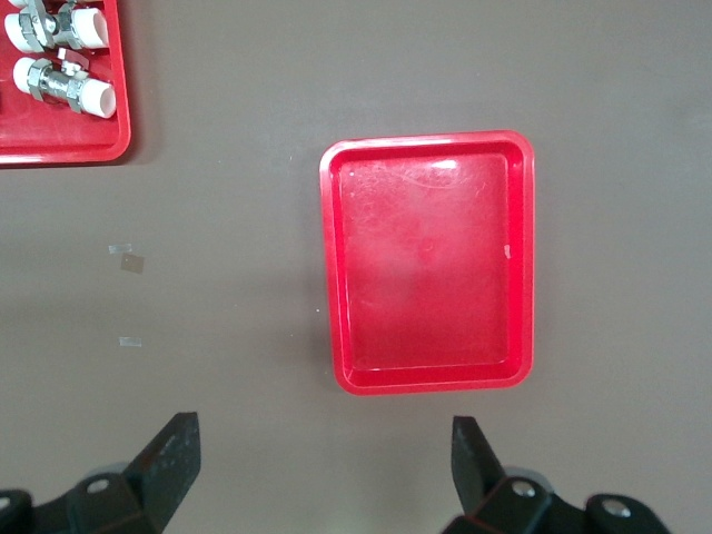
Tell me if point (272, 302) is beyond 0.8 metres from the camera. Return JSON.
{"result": false}
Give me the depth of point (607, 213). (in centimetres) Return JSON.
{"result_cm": 56.0}
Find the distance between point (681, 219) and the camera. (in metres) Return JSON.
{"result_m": 0.560}
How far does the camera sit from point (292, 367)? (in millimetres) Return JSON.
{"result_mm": 603}
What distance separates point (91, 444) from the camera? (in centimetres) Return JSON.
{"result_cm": 62.6}
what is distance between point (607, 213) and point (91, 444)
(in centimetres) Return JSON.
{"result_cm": 79.4}
